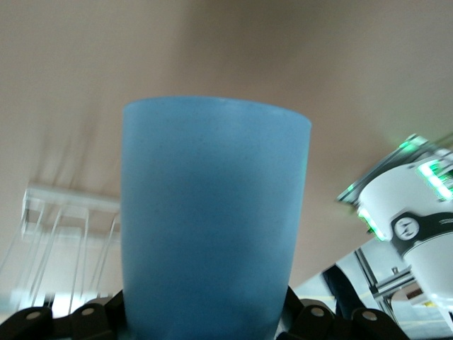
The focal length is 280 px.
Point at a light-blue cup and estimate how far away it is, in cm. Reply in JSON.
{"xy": [212, 220], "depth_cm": 8.7}
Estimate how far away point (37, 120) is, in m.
0.341
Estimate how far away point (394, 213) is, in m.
0.495
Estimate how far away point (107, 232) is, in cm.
54.9
